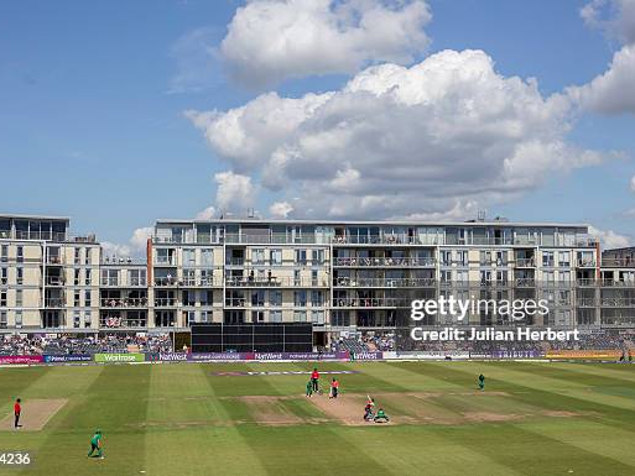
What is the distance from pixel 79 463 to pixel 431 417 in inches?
954

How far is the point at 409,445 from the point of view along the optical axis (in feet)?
158

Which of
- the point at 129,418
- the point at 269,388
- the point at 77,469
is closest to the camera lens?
the point at 77,469

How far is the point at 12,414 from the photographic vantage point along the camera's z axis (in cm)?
5957

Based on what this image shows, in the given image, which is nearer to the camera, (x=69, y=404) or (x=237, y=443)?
(x=237, y=443)

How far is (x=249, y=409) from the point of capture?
204ft

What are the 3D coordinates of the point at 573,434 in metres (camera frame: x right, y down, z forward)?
(14.60, 11.22, 51.96)

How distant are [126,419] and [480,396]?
27.8 m

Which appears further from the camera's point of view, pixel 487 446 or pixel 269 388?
pixel 269 388

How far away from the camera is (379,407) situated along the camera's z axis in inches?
2509

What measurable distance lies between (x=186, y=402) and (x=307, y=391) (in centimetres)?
1003

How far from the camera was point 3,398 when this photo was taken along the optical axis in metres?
69.1

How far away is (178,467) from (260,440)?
825 cm

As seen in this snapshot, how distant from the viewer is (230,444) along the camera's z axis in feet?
158

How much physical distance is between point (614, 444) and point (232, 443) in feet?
66.7

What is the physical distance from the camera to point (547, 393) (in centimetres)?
7254

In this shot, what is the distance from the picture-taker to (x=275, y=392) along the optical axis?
73.3 metres

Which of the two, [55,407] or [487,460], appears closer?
[487,460]

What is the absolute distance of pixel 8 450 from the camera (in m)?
46.4

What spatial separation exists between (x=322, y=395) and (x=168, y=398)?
11794 mm

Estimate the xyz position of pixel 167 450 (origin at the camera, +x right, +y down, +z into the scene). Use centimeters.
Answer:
(-758, 1078, 4637)

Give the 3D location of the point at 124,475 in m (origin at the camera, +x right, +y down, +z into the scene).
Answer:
(-8.51, 10.48, 40.41)

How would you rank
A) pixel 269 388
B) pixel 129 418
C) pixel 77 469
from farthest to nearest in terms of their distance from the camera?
pixel 269 388
pixel 129 418
pixel 77 469
